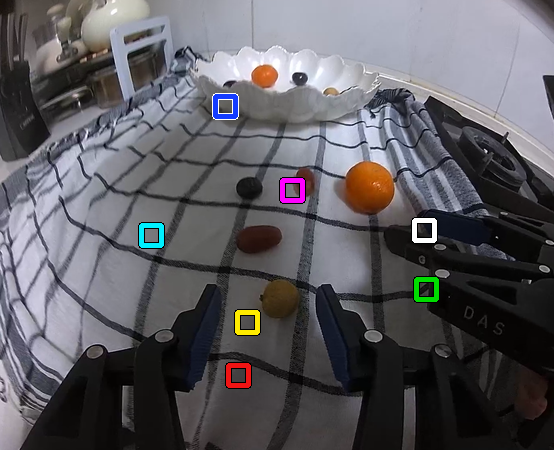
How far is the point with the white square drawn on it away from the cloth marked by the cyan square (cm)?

22.2

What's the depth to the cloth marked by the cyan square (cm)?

18.0

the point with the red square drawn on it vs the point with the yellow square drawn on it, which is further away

point with the yellow square drawn on it

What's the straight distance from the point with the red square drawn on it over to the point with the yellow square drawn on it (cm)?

3.4

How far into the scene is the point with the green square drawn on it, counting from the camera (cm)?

15.4

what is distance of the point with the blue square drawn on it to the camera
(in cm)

27.7

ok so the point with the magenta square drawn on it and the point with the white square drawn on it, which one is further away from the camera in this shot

point with the magenta square drawn on it

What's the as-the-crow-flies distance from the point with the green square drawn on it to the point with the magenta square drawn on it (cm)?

14.0

